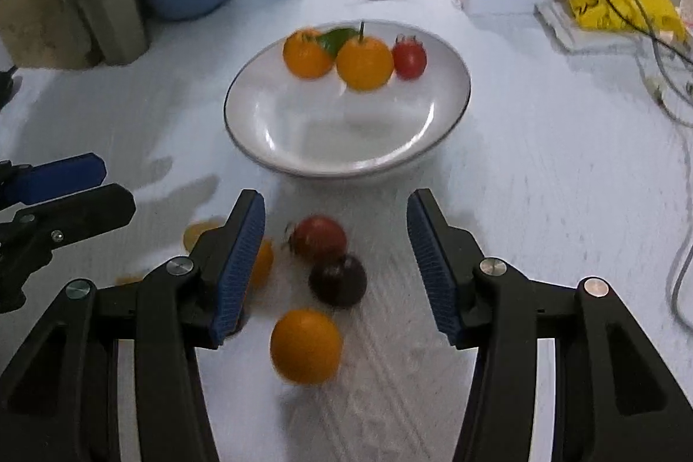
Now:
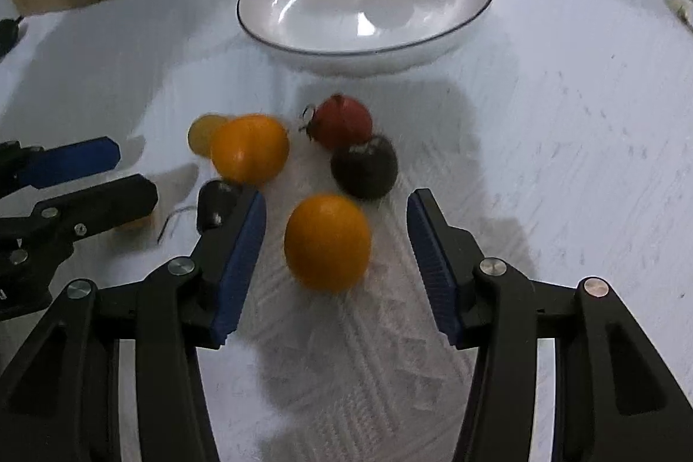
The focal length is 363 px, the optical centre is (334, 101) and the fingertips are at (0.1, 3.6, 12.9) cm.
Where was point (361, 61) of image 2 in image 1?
[337, 182]
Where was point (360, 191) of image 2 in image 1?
[333, 299]
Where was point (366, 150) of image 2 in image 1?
[338, 273]
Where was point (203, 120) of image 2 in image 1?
[193, 227]
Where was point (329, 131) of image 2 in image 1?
[308, 248]
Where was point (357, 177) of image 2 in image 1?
[331, 287]
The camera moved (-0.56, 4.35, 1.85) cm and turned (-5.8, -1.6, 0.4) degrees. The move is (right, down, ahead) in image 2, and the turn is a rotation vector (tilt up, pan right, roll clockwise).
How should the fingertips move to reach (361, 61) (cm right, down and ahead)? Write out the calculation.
Match in image 1: (337, 182)
Lens distortion: small
With the camera's turn undone = (337, 182) rotated by (5.8, 1.6, -0.4) degrees = (347, 144)
Disparity in y = 144 − 61 = 83 px
Pixels from centre = 144 − 101 = 43 px
Depth = (focal length × move down − pixels from centre × move ahead) ÷ disparity = (363 × 4.35 − 43 × 1.85) ÷ 83 = (1579.05 − 79.55) ÷ 83 = 1499.5 ÷ 83 = 18.1 cm
Right of the camera = (x − centre x) × depth ÷ focal length = (361 − 334) × 18.1 ÷ 363 = 1.3 cm
Down from the camera = (y − centre y) × depth ÷ focal length = (61 − 101) × 18.1 ÷ 363 = -2.0 cm
Offset = (right, down, depth) − fingertips = (1.3, -2.0, 18.1) − (0.1, 3.6, 12.9) = (1.2, -5.6, 5.2) cm
Between the fingers? no
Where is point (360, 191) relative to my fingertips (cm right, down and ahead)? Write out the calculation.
Match in image 1: (333, 299)
Lens distortion: too large to triangulate
Depth ≈ 14.4 cm
Right of the camera = (x − centre x) × depth ÷ focal length = (360 − 334) × 14.4 ÷ 363 = 1.0 cm
Down from the camera = (y − centre y) × depth ÷ focal length = (191 − 101) × 14.4 ÷ 363 = 3.6 cm
Offset = (right, down, depth) − fingertips = (1.0, 3.6, 14.4) − (0.1, 3.6, 12.9) = (0.9, 0.0, 1.5) cm
Between the fingers? maybe
